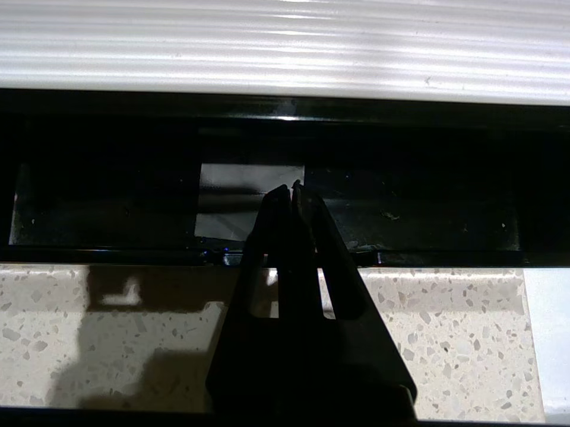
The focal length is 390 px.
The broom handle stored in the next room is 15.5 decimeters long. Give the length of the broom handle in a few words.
15.5 decimeters
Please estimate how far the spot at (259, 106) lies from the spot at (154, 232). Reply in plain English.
As the crow flies, the spot at (259, 106) to the spot at (154, 232) is 7.6 centimetres.
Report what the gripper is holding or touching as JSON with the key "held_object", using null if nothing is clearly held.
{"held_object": null}
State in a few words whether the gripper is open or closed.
Closed, or nearly so
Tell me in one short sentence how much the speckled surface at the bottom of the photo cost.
I can't tell what the speckled surface cost from a photo.
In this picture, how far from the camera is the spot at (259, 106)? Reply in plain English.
The distance between the lens and the spot at (259, 106) is 9.5 centimetres.
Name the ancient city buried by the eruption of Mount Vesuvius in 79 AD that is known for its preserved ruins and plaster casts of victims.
Pompeii
